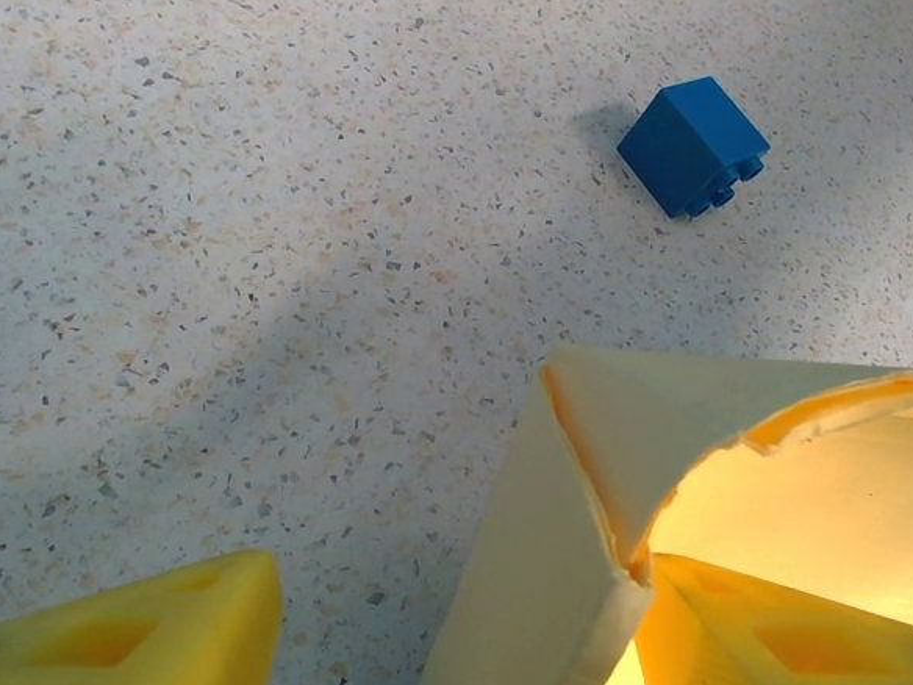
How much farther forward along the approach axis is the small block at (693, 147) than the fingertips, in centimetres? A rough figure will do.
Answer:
Approximately 17 centimetres.
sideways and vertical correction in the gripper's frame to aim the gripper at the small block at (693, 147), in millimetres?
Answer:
87 millimetres to the right; 41 millimetres up.
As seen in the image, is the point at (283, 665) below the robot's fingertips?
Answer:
Yes.
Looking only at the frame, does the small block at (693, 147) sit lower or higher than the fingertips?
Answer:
Higher.
